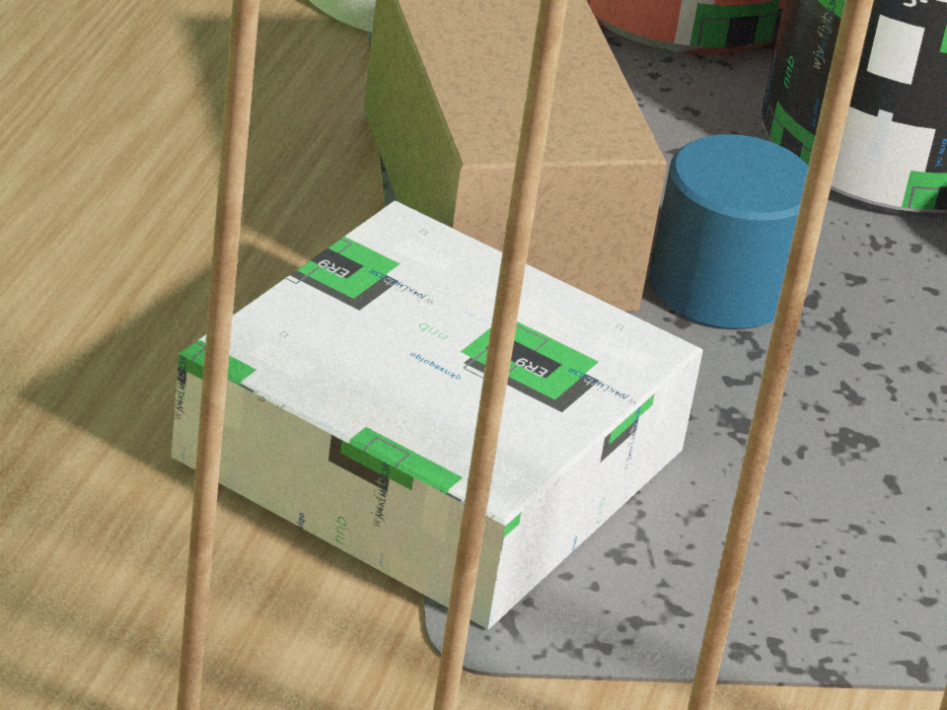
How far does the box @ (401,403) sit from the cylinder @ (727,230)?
approx. 11.1 cm

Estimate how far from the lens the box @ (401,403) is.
approx. 62.1 cm

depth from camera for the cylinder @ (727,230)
approx. 69.1 cm

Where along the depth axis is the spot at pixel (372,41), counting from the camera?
approx. 75.6 cm

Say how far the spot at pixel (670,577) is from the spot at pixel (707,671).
approx. 9.5 cm

